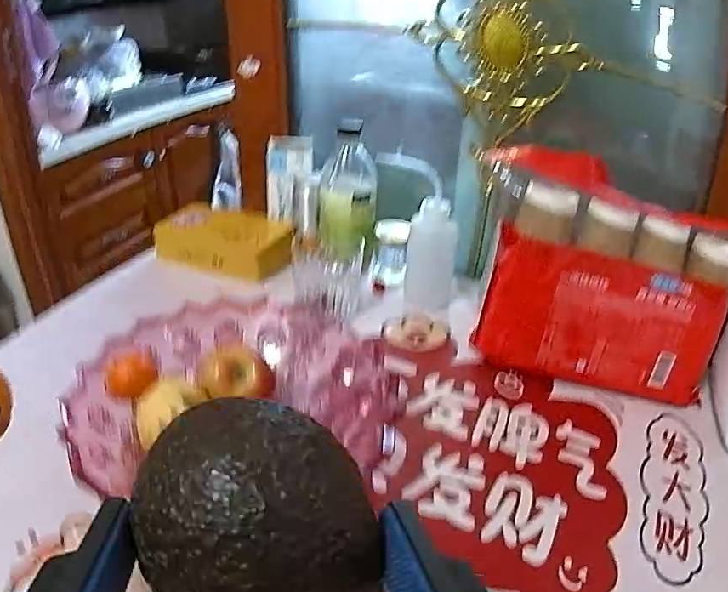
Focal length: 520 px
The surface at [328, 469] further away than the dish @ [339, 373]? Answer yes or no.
No
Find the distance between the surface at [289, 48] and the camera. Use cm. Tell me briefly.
Its depth is about 69.7 centimeters.
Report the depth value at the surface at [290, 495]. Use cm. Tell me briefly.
Approximately 9.9 centimeters.
